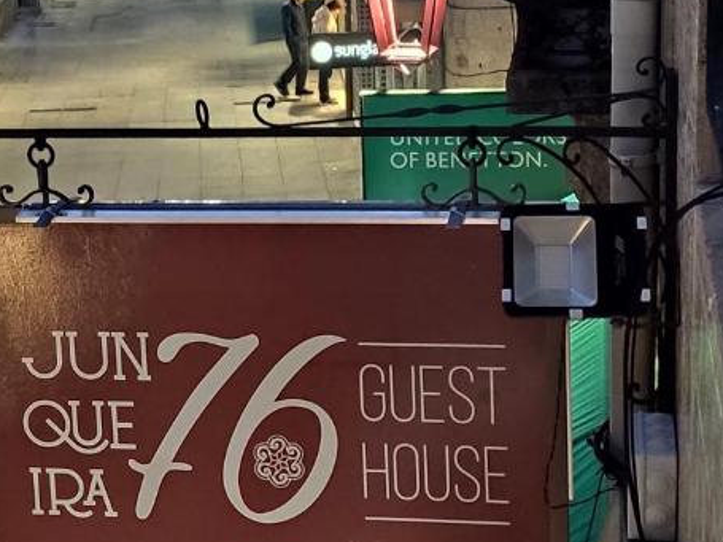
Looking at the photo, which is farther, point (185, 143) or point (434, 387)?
point (185, 143)

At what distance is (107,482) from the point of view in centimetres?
481

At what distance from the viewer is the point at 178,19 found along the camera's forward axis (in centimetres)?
3560

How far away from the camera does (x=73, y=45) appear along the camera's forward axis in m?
33.8

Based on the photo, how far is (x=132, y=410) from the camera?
4.74 metres

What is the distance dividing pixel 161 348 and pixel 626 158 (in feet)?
5.97

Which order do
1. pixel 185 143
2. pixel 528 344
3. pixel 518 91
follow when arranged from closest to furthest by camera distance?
1. pixel 528 344
2. pixel 518 91
3. pixel 185 143

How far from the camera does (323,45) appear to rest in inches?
662

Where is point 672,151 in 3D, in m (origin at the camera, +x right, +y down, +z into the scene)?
(0.88, -0.34, 5.47)

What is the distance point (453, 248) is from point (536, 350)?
0.31 meters

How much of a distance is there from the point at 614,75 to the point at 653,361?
2.94 feet

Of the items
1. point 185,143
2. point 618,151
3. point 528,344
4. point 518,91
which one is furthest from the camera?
point 185,143

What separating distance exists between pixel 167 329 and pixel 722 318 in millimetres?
1691

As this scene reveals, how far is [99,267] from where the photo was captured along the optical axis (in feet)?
15.3

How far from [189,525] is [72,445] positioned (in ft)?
1.18

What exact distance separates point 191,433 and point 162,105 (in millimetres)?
22711

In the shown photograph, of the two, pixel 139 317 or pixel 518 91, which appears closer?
pixel 139 317

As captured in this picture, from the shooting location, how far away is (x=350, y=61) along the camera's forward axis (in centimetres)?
1674

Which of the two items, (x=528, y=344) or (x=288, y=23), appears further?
(x=288, y=23)

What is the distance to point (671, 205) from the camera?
18.0ft

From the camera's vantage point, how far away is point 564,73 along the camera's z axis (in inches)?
290

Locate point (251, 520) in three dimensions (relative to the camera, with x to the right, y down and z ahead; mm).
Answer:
(-275, 626, 4769)

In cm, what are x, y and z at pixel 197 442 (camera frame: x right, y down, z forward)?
(-41, 43, 475)
